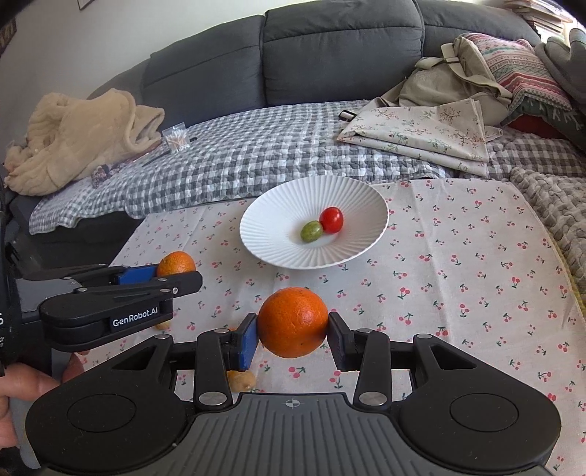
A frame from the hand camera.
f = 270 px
Q: narrower than 8 centimetres, the larger orange at x=292, y=323?
[a] No [b] Yes
A: b
Q: I'd like the distance from the camera to the white ribbed plate.
[a] 25 centimetres [b] 9 centimetres [c] 42 centimetres [d] 15 centimetres
A: c
Q: Does the cherry-print cloth or the beige bag sit farther from the camera?
[a] the cherry-print cloth [b] the beige bag
A: b
